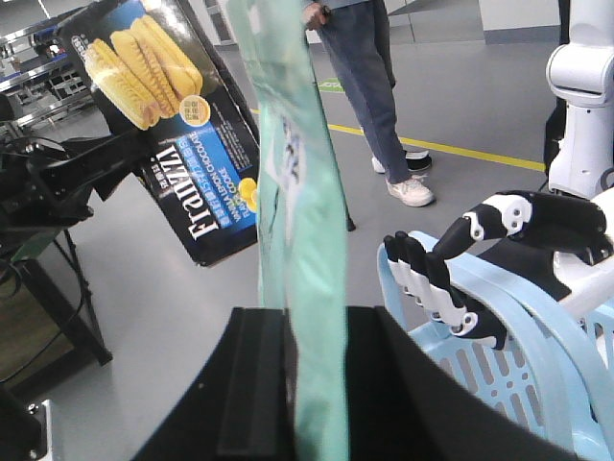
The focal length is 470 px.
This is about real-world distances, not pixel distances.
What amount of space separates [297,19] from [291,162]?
1.08 inches

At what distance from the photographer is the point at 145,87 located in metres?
0.330

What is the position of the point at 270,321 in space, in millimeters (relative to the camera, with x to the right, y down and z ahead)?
(-8, 23, 100)

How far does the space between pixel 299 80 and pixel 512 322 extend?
0.836 ft

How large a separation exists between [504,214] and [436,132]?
92.87 inches

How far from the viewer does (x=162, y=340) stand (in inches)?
70.21

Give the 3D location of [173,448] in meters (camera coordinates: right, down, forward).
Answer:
(-0.018, 0.032, 0.065)

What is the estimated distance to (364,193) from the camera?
7.334ft

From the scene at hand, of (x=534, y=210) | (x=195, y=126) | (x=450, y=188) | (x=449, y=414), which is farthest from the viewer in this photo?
(x=450, y=188)

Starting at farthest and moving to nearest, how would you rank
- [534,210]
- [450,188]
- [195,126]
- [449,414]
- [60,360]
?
[450,188], [60,360], [195,126], [534,210], [449,414]

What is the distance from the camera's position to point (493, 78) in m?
2.914

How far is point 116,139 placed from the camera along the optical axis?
340 millimetres

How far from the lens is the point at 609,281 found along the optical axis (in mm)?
333

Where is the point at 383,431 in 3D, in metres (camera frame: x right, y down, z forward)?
(0.013, 0.036, 0.078)

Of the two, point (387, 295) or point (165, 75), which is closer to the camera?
point (165, 75)

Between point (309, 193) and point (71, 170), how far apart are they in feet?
0.995

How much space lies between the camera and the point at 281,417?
76 millimetres

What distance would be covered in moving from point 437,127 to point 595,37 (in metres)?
1.988

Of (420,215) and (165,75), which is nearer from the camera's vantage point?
(165,75)

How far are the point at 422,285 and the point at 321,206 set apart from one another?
24.8cm

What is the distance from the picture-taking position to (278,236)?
0.126 meters

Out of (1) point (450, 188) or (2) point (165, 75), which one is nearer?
(2) point (165, 75)

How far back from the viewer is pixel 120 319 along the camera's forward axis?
2.009m
